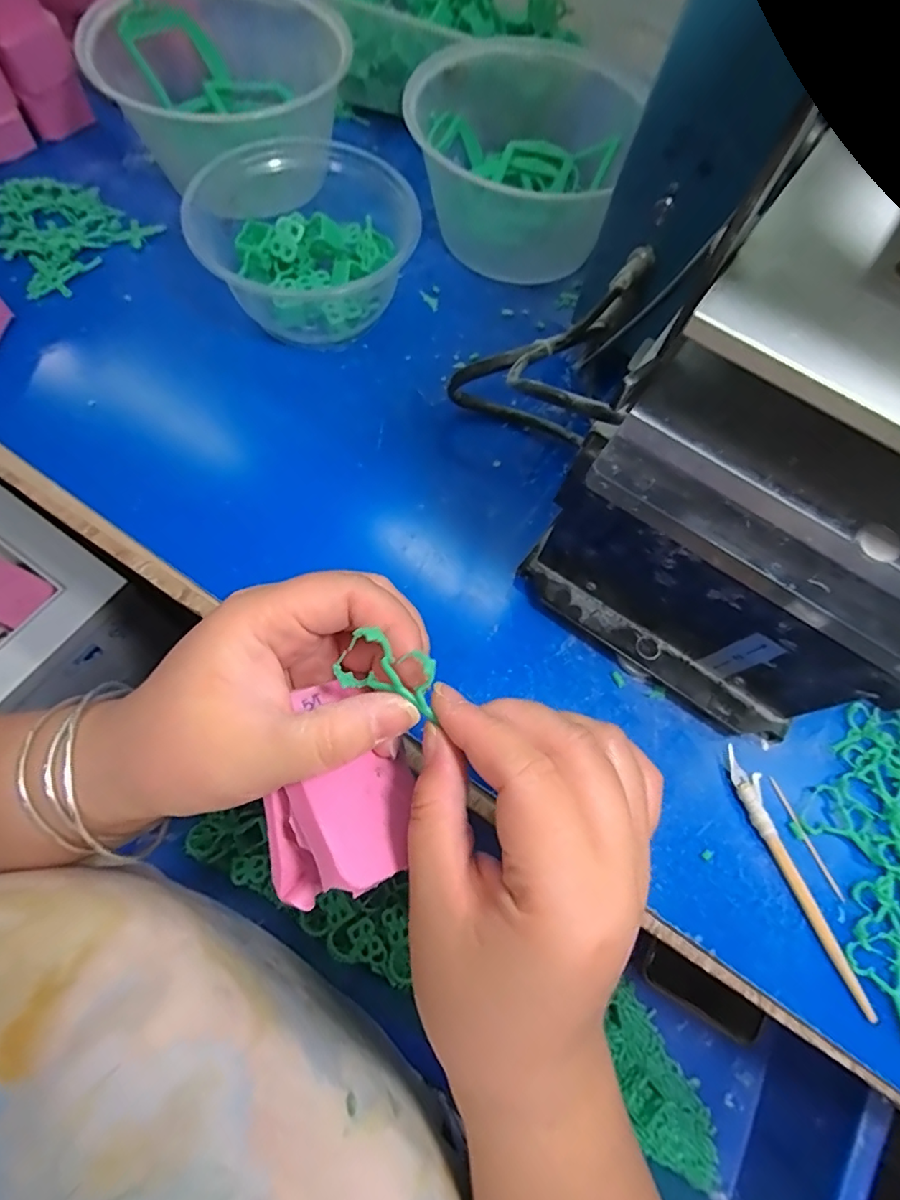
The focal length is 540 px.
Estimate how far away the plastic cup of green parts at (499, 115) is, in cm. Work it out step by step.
Endpoints: (524, 38), (524, 285)
True span ≈ 17.7 cm
Span in the image = 285 - 38 = 247 px
Distance from the camera = focal length · true span / span in the image = 540 · 17.7 / 247 = 38.7 cm
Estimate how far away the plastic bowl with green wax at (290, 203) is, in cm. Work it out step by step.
Endpoints: (182, 229), (421, 229)
True span ≈ 15.1 cm
Span in the image = 421 - 182 = 239 px
Distance from the camera = focal length · true span / span in the image = 540 · 15.1 / 239 = 34.1 cm
